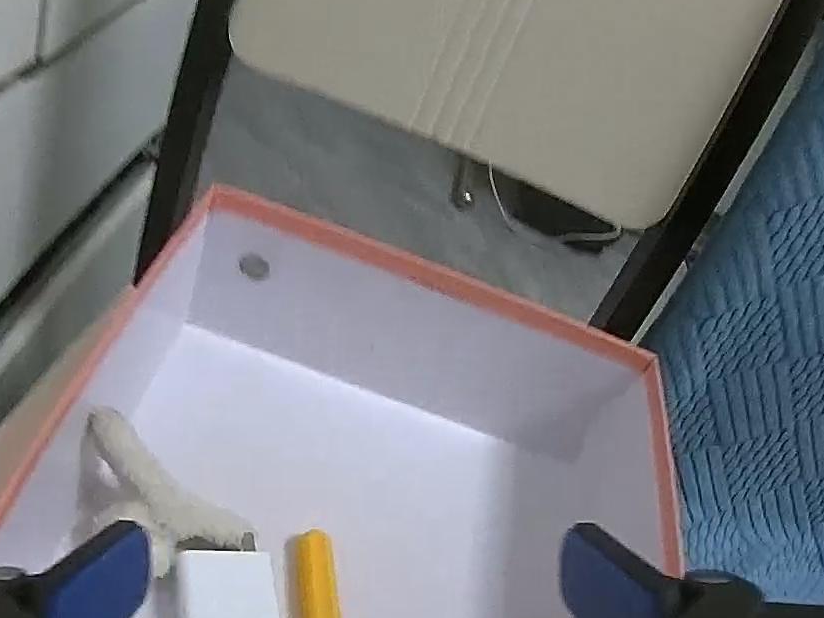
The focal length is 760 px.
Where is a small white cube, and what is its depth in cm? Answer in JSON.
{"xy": [228, 609], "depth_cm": 36.1}
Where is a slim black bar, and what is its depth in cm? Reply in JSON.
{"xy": [206, 59], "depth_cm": 45.4}
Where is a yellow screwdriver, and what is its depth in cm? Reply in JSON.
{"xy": [311, 551], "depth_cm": 41.6}
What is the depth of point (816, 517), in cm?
54.7
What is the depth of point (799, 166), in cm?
38.9
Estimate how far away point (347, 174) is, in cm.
171.7
